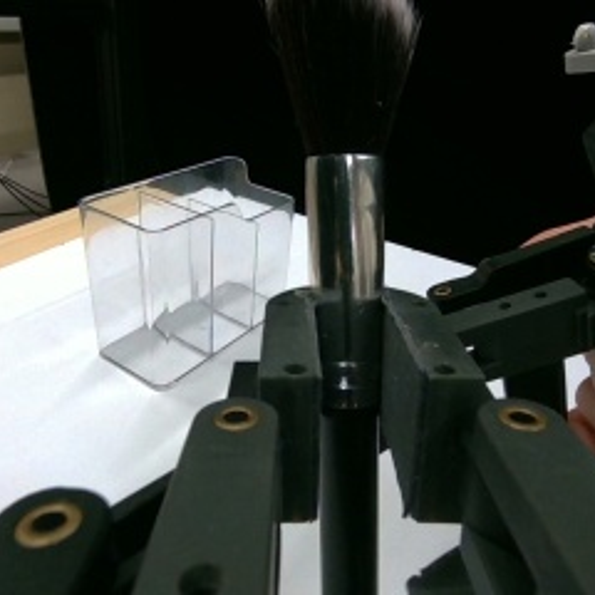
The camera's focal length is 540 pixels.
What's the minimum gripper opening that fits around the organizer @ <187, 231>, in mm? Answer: 130 mm
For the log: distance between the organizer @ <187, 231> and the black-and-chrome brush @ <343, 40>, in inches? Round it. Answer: 8 in
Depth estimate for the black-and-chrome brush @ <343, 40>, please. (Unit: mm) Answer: 79 mm
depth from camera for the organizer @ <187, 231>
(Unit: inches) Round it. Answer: 11 in
